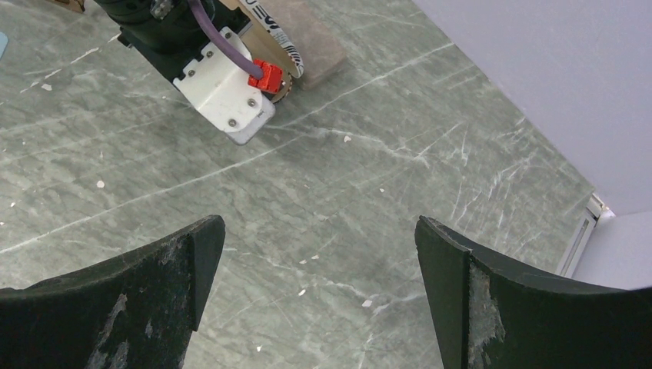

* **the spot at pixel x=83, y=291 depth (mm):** 68
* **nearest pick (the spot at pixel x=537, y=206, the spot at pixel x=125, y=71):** spot at pixel x=125, y=71
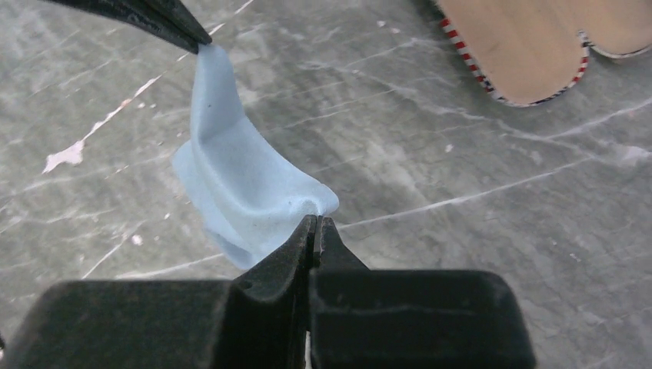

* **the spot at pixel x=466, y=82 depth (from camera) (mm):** 214
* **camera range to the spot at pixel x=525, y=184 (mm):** 211
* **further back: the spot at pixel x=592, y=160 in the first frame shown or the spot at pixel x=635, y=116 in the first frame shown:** spot at pixel x=592, y=160 in the first frame shown
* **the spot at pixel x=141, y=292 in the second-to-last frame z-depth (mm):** 86
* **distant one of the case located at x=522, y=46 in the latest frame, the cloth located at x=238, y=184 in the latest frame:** case
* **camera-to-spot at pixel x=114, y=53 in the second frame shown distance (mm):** 240
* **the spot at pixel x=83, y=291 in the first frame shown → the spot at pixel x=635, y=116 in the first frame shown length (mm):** 577
